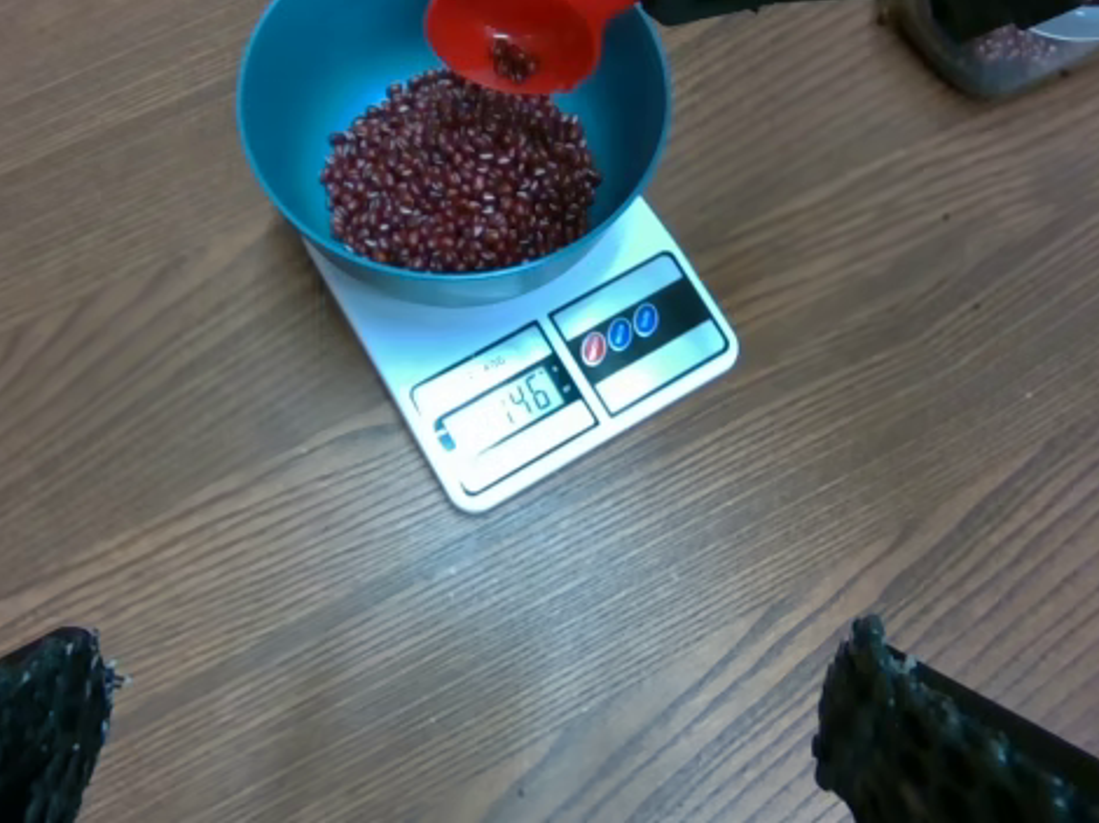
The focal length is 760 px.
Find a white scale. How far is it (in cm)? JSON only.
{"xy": [524, 377], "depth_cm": 34.6}
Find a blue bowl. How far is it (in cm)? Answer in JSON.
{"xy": [337, 43], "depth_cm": 33.8}
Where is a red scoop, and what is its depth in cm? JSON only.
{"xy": [550, 15], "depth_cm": 26.4}
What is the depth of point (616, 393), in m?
0.347
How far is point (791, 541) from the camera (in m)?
0.343
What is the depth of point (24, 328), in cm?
37.3
